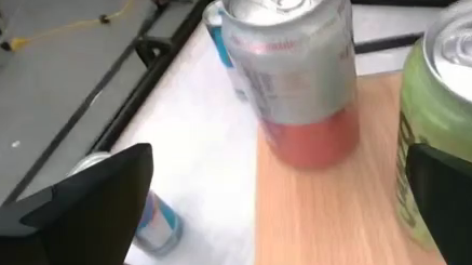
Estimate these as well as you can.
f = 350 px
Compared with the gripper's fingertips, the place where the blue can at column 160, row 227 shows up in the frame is lower.
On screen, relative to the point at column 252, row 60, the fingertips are lower.
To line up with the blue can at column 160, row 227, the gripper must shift left.
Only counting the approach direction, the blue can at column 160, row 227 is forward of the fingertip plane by 18.9 cm.
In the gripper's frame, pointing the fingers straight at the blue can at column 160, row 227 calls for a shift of 9.5 cm to the left and 19.0 cm down.
